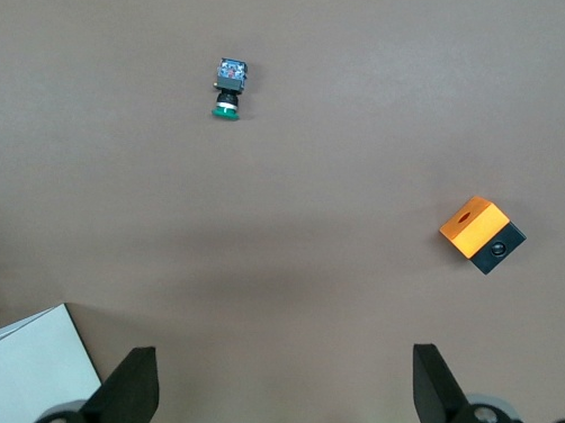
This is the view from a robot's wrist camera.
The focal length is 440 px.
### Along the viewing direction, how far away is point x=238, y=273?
Approximately 67.0 centimetres.

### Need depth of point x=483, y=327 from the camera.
Approximately 63.4 centimetres.

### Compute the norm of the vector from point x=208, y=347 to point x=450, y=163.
Approximately 46.0 centimetres.

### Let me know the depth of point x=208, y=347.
Approximately 69.7 centimetres.

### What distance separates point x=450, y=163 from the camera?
Approximately 60.0 centimetres.

